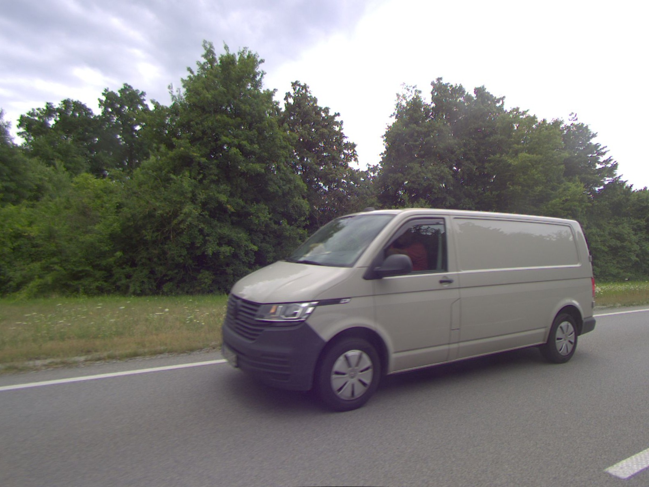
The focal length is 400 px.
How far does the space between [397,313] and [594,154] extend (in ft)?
108

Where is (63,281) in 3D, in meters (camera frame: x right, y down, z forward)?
(-9.95, 1.39, 15.80)

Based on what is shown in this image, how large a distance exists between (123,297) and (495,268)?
1364cm

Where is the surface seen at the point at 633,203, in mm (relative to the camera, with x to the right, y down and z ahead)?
(25857, -3228, 32163)

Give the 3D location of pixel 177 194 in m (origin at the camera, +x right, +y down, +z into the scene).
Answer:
(-5.41, -1.76, 15.13)

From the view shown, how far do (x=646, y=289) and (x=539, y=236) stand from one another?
13.2 m

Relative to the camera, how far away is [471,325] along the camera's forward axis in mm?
4372

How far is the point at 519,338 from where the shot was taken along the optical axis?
4799mm

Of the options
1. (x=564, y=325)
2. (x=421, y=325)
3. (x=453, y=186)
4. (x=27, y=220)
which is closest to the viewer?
(x=421, y=325)

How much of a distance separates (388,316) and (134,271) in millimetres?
14323

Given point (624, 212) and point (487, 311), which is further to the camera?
point (624, 212)

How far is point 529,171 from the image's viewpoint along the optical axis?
24175 millimetres

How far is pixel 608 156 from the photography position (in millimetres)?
28942

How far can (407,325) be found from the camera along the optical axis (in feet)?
13.3

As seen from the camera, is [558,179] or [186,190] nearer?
[186,190]

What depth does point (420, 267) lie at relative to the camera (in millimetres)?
4352

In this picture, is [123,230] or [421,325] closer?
[421,325]

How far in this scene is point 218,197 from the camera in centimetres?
1800

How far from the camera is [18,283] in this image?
1476cm

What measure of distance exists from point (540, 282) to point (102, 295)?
14761 mm

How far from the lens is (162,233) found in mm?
16824

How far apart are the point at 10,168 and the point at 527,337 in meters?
44.3

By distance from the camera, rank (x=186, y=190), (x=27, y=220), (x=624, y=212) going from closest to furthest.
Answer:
(x=186, y=190)
(x=27, y=220)
(x=624, y=212)
